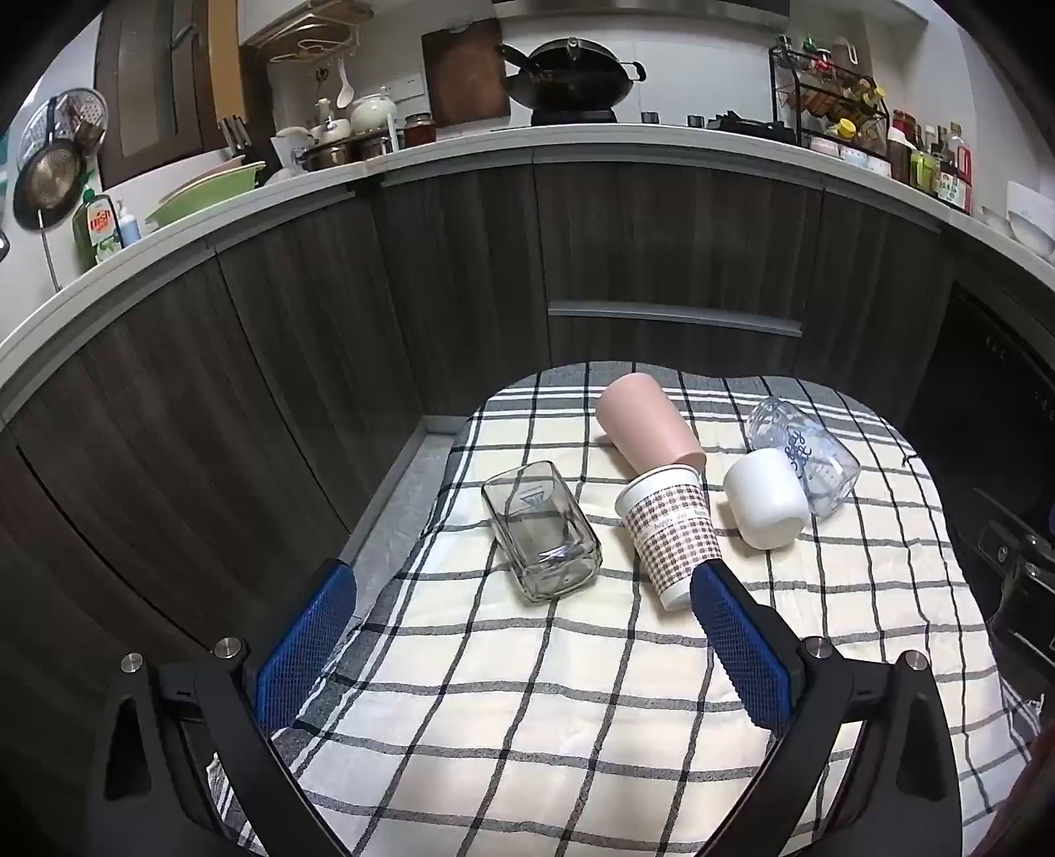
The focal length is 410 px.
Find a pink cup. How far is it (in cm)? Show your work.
Location: (639, 418)
Edge pixels: (621, 454), (678, 411)
Size in the image = √((678 - 621)² + (454 - 411)²) = 71 px
True size ≈ 6.7 cm
Depth = focal length · true size / size in the image = 410 · 6.7 / 71 = 38.7 cm
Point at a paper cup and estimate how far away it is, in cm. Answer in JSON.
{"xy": [661, 507], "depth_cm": 27.9}
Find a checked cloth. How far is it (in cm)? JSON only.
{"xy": [478, 721], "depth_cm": 22.4}
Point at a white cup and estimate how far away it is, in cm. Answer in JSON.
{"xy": [763, 489], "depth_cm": 28.2}
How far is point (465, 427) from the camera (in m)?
0.470
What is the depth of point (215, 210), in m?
0.381
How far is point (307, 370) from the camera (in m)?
0.677
